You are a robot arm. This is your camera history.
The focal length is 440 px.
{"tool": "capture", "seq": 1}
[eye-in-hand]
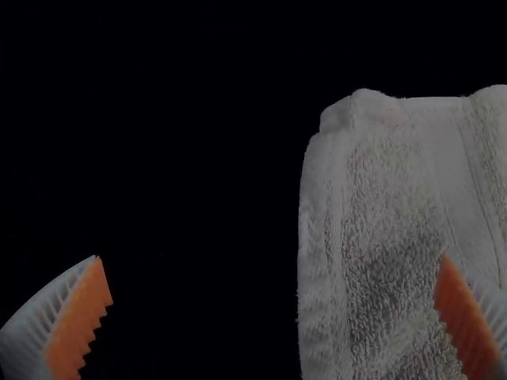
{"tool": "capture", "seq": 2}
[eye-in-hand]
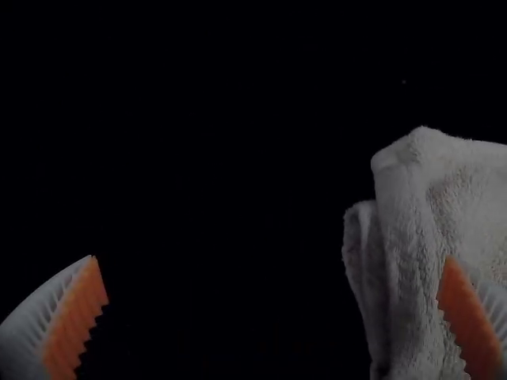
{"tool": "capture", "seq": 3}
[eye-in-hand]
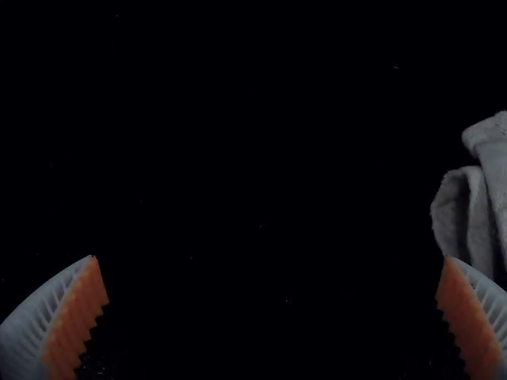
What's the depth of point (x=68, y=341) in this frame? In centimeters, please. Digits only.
9.6
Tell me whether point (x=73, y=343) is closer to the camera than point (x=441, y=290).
Yes.
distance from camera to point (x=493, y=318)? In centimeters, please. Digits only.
10.6
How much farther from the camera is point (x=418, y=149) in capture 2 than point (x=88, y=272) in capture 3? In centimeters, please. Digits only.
7.2
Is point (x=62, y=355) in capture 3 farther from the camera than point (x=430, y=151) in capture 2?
No.
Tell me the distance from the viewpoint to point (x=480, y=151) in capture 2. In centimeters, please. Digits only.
18.8
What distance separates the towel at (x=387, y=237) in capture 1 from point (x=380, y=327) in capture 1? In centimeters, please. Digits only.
3.6
